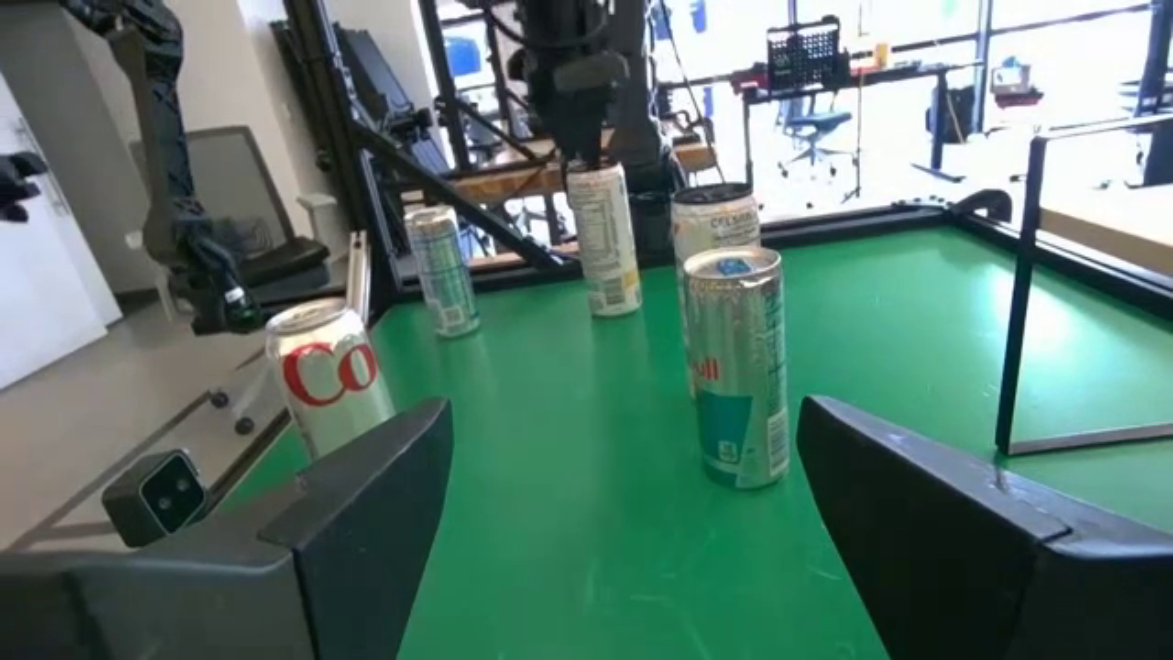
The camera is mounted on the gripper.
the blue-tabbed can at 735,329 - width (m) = 0.05
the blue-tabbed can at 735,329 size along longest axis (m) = 0.14
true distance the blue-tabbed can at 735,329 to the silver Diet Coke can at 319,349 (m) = 0.25
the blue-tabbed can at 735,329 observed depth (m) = 0.32
